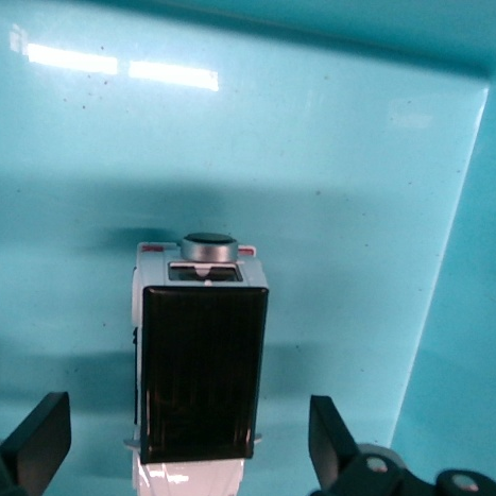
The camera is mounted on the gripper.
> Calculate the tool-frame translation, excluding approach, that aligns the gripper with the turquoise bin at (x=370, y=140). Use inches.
3.1 right and 4.3 up
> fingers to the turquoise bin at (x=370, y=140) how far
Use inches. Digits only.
5.4
